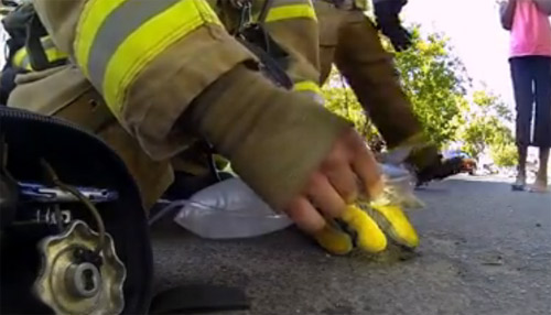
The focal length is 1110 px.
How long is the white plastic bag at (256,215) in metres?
close to 0.29 m
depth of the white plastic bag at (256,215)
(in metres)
Depth: 1.24 m.
